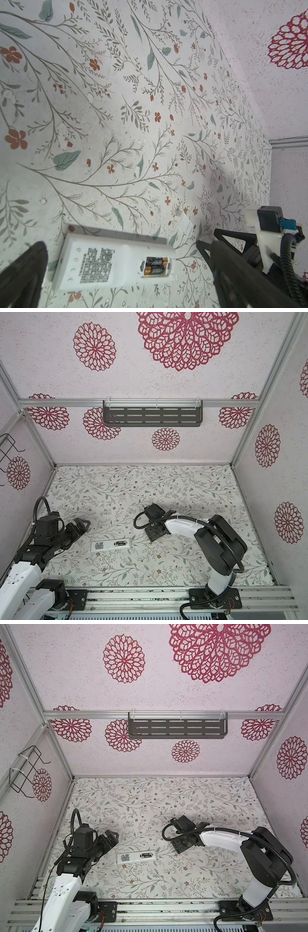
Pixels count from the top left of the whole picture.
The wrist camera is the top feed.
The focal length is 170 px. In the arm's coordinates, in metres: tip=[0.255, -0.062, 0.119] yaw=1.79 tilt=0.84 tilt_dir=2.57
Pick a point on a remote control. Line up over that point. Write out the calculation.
Remote control: pixel (70, 267)
Spot straight below the gripper: (60, 211)
Gap right in the picture ≈ 0.005 m
Gap up in the picture ≈ -0.049 m
Picture right, in the arm's axes = (cos(yaw), sin(yaw)) = (cos(1.79), sin(1.79)) = (-0.217, 0.976)
Picture up, in the arm's axes = (-sin(yaw), cos(yaw)) = (-0.976, -0.217)
Move = gap right · picture right + gap up · picture up = 0.005 · (-0.217, 0.976) + (-0.049) · (-0.976, -0.217) = (0.047, 0.016) m
Target = tip + move = (0.255, -0.062) + (0.047, 0.016) = (0.302, -0.046) m
Length of the move = √(0.047² + 0.016²) = 0.050 m
Already lined up (within 0.02 m)? 0.050 ≥ 0.02, so no
